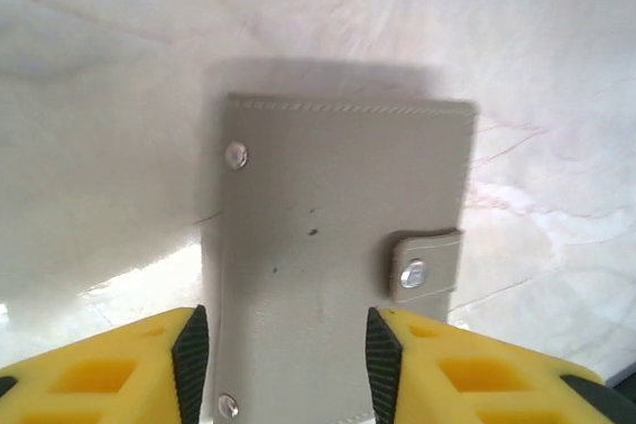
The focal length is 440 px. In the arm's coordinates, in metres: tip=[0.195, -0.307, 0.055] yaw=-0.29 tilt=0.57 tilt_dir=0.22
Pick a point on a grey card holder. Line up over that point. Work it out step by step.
Grey card holder: at (343, 191)
Spot straight below the gripper: (235, 281)
Gap right in the picture ≈ 0.029 m
Gap up in the picture ≈ 0.022 m
Picture right, in the arm's axes = (cos(yaw), sin(yaw)) = (cos(-0.29), sin(-0.29)) = (0.958, -0.286)
Picture up, in the arm's axes = (-sin(yaw), cos(yaw)) = (0.286, 0.958)
Move = gap right · picture right + gap up · picture up = 0.029 · (0.958, -0.286) + 0.022 · (0.286, 0.958) = (0.034, 0.013) m
Target = tip + move = (0.195, -0.307) + (0.034, 0.013) = (0.229, -0.294) m
Distance to move = √(0.034² + 0.013²) = 0.036 m
Lined up before the move (within 0.02 m)? 0.036 ≥ 0.02, so no
